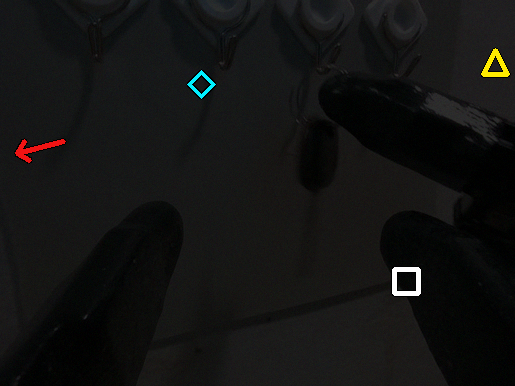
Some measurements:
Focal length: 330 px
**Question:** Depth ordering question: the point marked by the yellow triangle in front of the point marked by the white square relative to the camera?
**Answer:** No

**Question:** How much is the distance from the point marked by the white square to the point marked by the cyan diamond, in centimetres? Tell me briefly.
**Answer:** Best guess: 14.6 centimeters.

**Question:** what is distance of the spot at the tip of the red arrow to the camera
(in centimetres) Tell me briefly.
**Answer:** About 15.8 centimeters.

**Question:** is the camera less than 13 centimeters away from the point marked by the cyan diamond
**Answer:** No

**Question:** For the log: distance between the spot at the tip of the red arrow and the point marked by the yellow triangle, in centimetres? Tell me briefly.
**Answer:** Roughly 35.4 centimeters.

